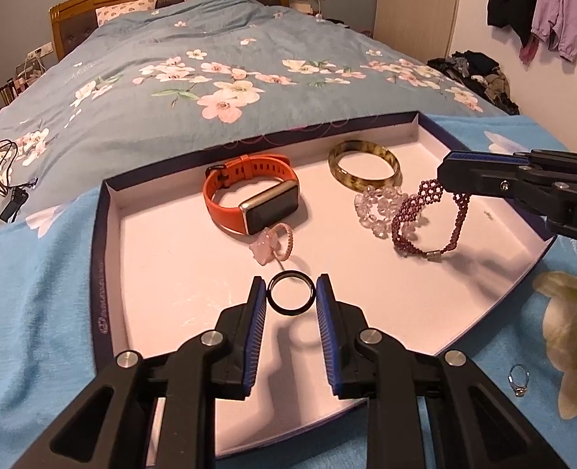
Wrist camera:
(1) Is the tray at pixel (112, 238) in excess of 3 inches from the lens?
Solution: yes
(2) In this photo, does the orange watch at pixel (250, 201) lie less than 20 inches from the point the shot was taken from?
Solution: yes
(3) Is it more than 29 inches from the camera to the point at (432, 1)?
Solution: yes
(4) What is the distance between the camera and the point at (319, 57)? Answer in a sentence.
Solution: Seen from the camera, the point at (319, 57) lies at a depth of 28.9 inches.
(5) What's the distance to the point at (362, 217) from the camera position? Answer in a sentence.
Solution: The point at (362, 217) sits 7.5 inches from the camera.
